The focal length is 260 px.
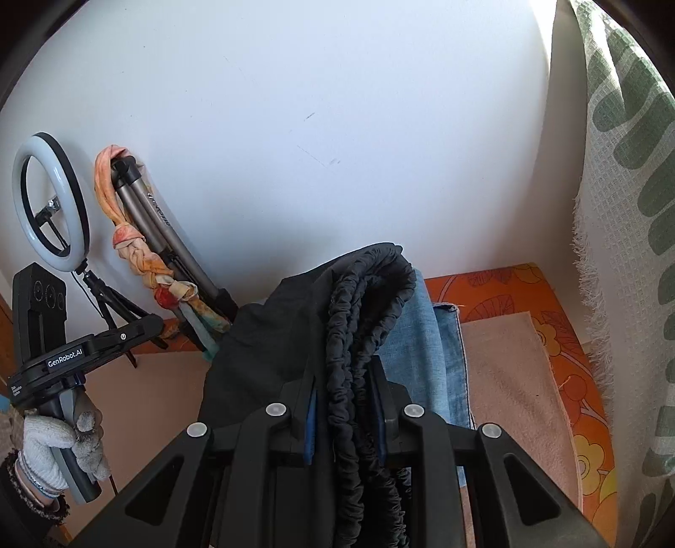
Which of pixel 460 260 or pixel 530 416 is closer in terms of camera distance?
pixel 530 416

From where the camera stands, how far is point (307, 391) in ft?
0.284

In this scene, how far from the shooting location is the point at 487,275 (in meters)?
0.320

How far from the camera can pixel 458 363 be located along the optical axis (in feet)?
0.704

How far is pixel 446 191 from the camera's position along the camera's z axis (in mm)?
258

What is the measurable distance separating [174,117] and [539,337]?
48.5cm

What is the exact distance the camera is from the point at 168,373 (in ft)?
1.135

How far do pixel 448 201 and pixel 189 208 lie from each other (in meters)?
0.318

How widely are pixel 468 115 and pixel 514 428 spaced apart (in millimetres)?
307

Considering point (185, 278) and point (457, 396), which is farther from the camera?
point (185, 278)

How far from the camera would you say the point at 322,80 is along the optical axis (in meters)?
0.186

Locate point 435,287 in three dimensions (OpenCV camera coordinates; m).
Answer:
(0.130, -0.004, 0.335)

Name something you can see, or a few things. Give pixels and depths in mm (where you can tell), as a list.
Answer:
- folded blue jeans (438, 358): 201 mm
- gathered elastic waistband (359, 320)
- orange flowered bedcover (548, 304): 251 mm
- ring light (50, 207)

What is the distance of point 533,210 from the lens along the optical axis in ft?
0.835

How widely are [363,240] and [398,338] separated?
0.134 meters

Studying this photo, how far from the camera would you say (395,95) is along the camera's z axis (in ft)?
0.632

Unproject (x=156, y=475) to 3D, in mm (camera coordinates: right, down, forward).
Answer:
(-48, 49, 42)
